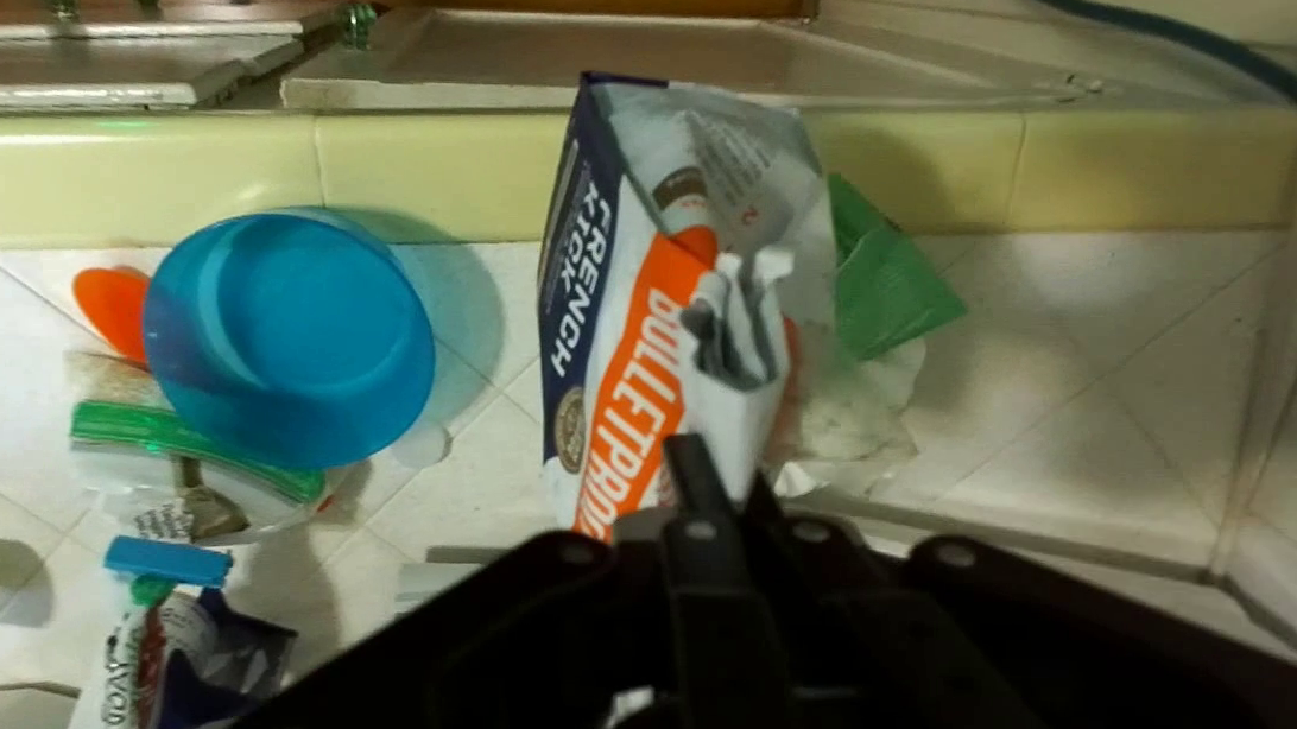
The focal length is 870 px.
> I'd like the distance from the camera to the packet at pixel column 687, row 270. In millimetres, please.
159 millimetres
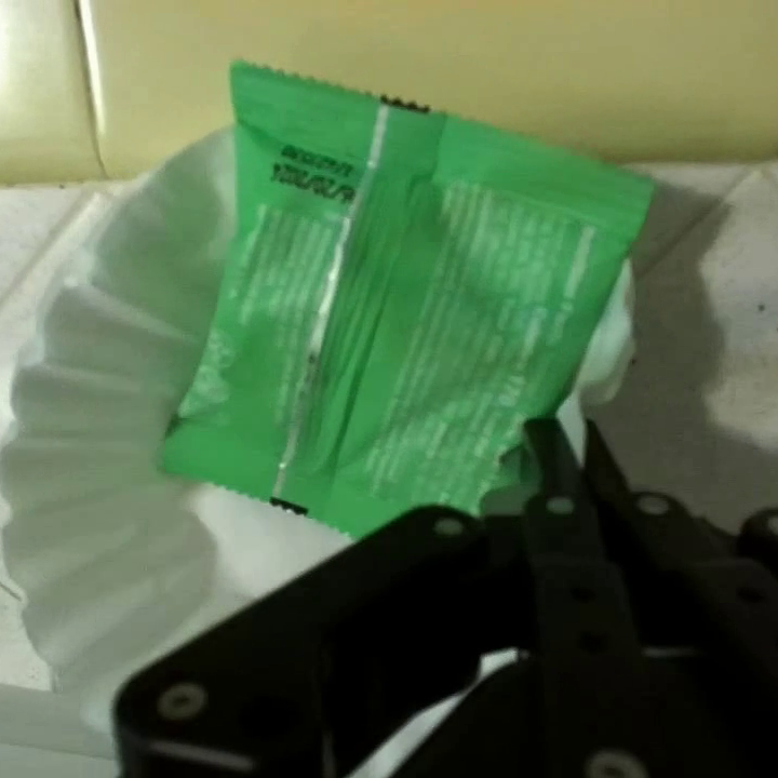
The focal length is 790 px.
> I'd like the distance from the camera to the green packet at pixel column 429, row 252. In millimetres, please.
166 millimetres
